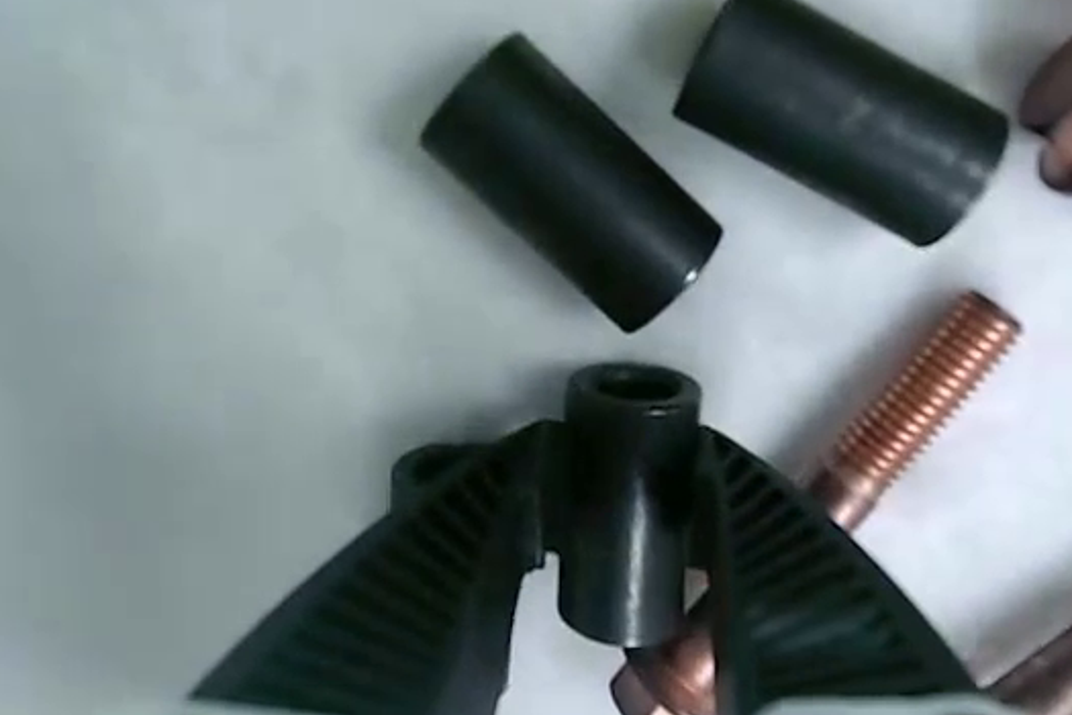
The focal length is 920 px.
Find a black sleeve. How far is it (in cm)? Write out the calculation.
Location: (631, 417)
Endpoints: (619, 646), (634, 364)
Apparent span = √((634 − 619)² + (646 − 364)²) = 282 px
Actual span ≈ 3.5 cm
Distance = focal length × actual span ÷ apparent span = 920 × 3.5 ÷ 282 = 11.4 cm
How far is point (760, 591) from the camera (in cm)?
9.4
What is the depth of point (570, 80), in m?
0.10
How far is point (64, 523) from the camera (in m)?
0.13
